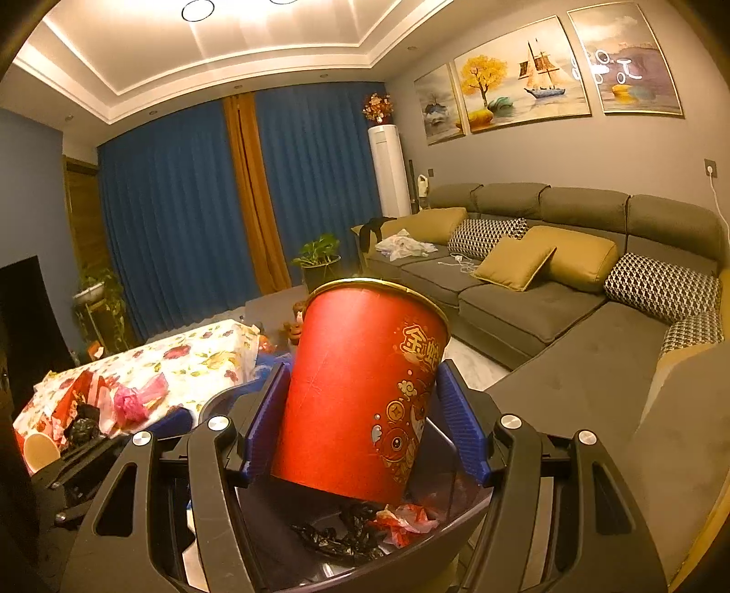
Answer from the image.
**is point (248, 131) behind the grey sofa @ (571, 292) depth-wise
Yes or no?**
Yes

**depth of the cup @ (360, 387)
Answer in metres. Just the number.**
0.09

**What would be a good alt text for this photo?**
A robotic gripper holds a red paper container over a bin in a living room.

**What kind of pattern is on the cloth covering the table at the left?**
It has a floral pattern with red flowers and green leaves on a pale background.

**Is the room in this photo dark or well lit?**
The room is well lit, with a warm glow from the ceiling lights.

